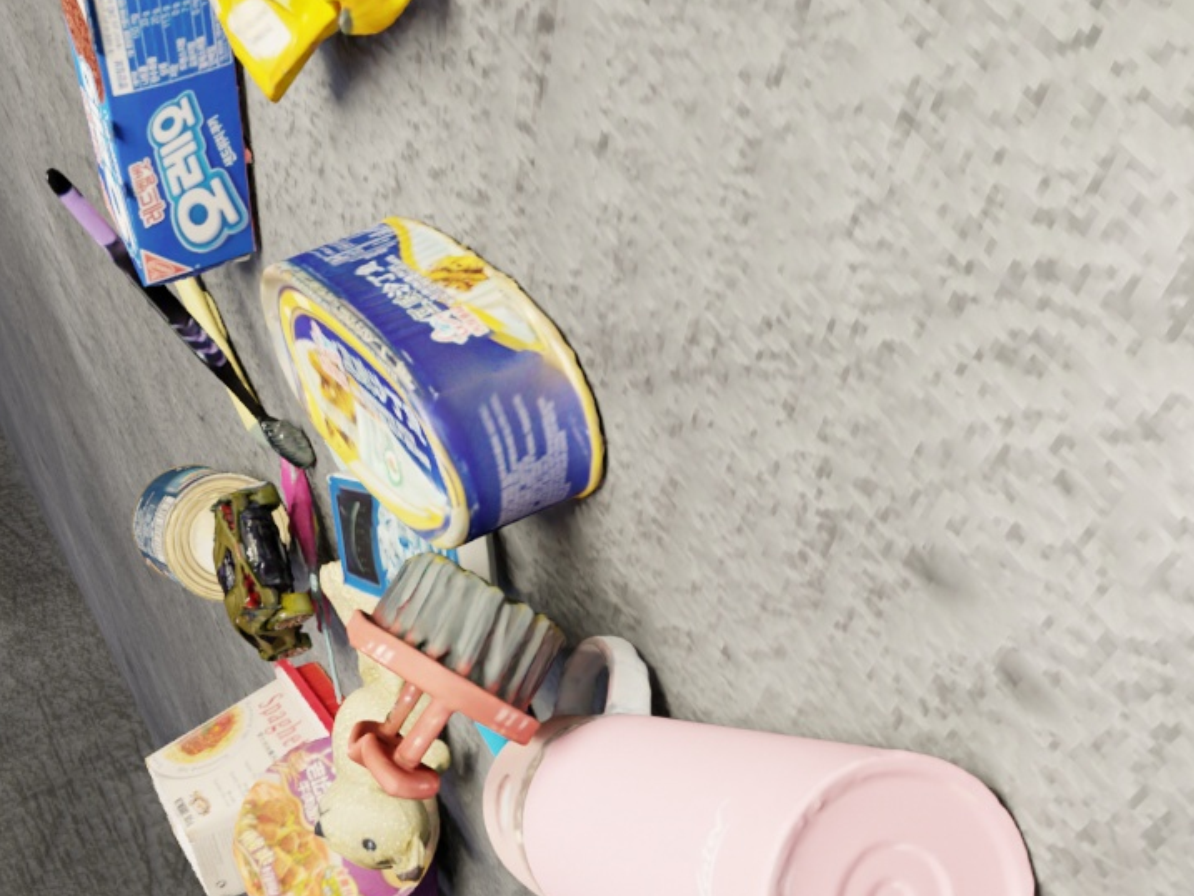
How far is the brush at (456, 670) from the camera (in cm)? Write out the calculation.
Edges: (429, 549), (429, 797)
Actual size parallel to the image plane ≈ 7.6 cm
Size in the image = 797 - 549 = 248 px
Focal length ≈ 1530 px
Depth = focal length · actual size / size in the image = 1530 · 7.6 / 248 = 46.9 cm
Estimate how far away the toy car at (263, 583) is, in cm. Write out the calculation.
Edges: (232, 492), (286, 658)
Actual size parallel to the image plane ≈ 8.9 cm
Size in the image = √((286 - 232)² + (658 - 492)²) = 175 px
Depth = focal length · actual size / size in the image = 1530 · 8.9 / 175 = 77.8 cm
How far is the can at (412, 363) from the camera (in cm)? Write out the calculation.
Edges: (378, 223), (498, 529)
Actual size parallel to the image plane ≈ 10.4 cm
Size in the image = √((498 - 378)² + (529 - 223)²) = 329 px
Depth = focal length · actual size / size in the image = 1530 · 10.4 / 329 = 48.4 cm
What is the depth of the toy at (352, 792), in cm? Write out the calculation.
Edges: (339, 565), (335, 854)
Actual size parallel to the image plane ≈ 13.7 cm
Size in the image = √((339 - 335)² + (854 - 565)²) = 289 px
Depth = focal length · actual size / size in the image = 1530 · 13.7 / 289 = 72.5 cm
